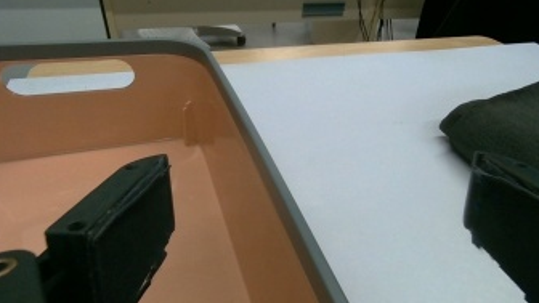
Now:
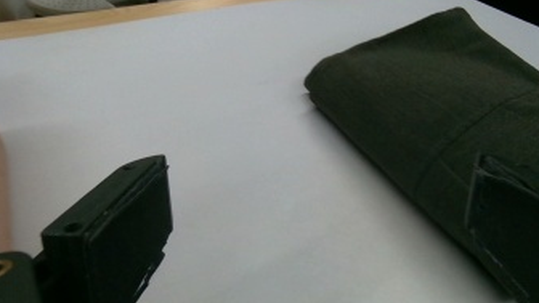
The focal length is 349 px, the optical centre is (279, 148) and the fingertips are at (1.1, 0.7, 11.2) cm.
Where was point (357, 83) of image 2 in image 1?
[505, 130]
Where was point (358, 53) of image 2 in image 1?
[499, 103]
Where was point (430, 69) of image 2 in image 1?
out of view
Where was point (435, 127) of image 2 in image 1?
out of view
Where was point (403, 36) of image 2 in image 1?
out of view
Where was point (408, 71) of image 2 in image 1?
out of view
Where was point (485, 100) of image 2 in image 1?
out of view
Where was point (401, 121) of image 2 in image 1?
out of view
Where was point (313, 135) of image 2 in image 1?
[452, 174]
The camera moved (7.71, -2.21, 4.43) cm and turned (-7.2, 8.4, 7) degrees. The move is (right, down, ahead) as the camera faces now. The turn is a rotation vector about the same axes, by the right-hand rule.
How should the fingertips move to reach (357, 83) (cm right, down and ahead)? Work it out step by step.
Match in image 1: (505, 130)
Lens distortion: small
Without the rotation = (505, 130) rotated by (7.2, -8.4, -7) degrees = (436, 66)
Shift in x = 436 - 357 = 79 px
Pixels from centre = 436 - 279 = 157 px
Depth = (focal length · move right - pixels from centre · move ahead) / shift = (349 · 7.71 - 157 · 4.43) / 79 = (2690.79 - 695.51) / 79 = 1995.28 / 79 = 25.3 cm
Right of the camera = (x - centre x) · depth / focal length = (357 - 279) · 25.3 / 349 = 5.7 cm
Down from the camera = (y - centre y) · depth / focal length = (83 - 148) · 25.3 / 349 = -4.7 cm
Offset = (right, down, depth) - fingertips = (5.7, -4.7, 25.3) - (1.1, 0.7, 11.2) = (4.6, -5.4, 14.1) cm
Between the fingers? no
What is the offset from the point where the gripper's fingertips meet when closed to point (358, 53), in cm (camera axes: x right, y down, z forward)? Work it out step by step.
Match in image 1: (499, 103)
Lens distortion: small
Without the rotation = (499, 103) rotated by (7.2, -8.4, -7) degrees = (429, 40)
Shift in x = 429 - 358 = 71 px
Pixels from centre = 429 - 279 = 150 px
Depth = (focal length · move right - pixels from centre · move ahead) / shift = (349 · 7.71 - 150 · 4.43) / 71 = (2690.79 - 664.5) / 71 = 2026.29 / 71 = 28.5 cm
Right of the camera = (x - centre x) · depth / focal length = (358 - 279) · 28.5 / 349 = 6.5 cm
Down from the camera = (y - centre y) · depth / focal length = (53 - 148) · 28.5 / 349 = -7.8 cm
Offset = (right, down, depth) - fingertips = (6.5, -7.8, 28.5) - (1.1, 0.7, 11.2) = (5.4, -8.5, 17.3) cm
Between the fingers? no
